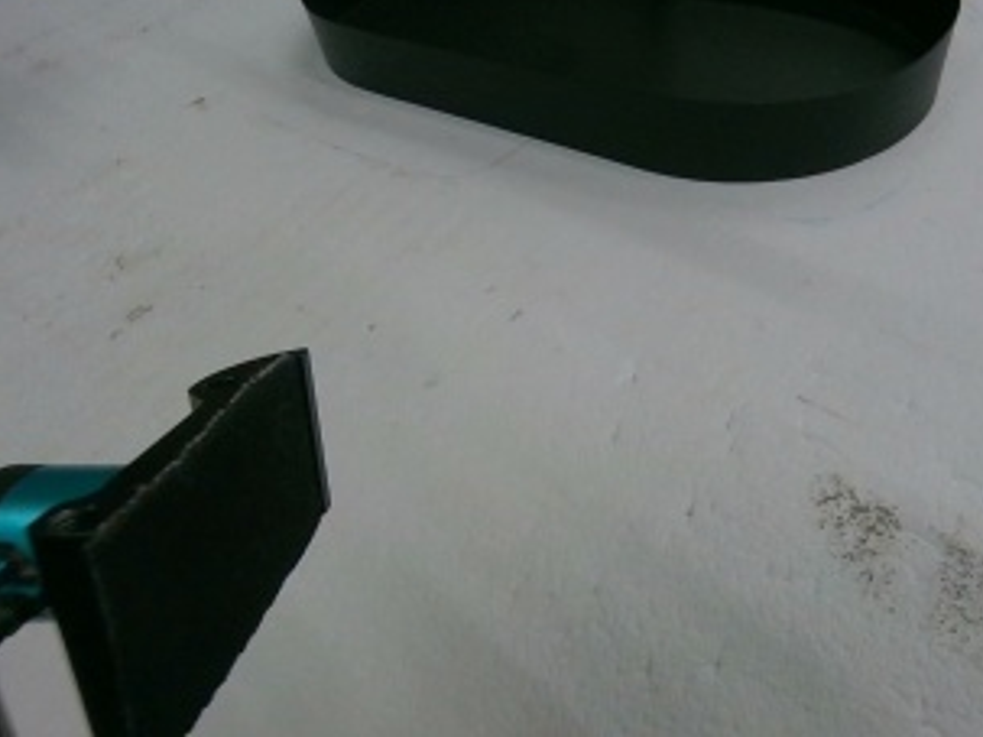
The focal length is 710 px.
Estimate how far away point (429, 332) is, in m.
0.207
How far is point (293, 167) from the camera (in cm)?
27.9
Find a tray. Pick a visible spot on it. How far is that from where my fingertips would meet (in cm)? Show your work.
Where the fingertips would meet: pixel (634, 401), depth: about 11.2 cm
Tray: pixel (741, 69), depth: about 28.9 cm
Forward = object depth - fingertip depth = 28.9 - 11.2 = 17.7 cm
Right of the fingertips: about 5.8 cm
Down from the fingertips: about -12.3 cm
Straight-line distance = sqrt(forward^2 + right^2 + down^2) = sqrt(17.7^2 + 5.8^2 + (-12.3)^2) = 22.3 cm
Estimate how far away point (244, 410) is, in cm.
7.4
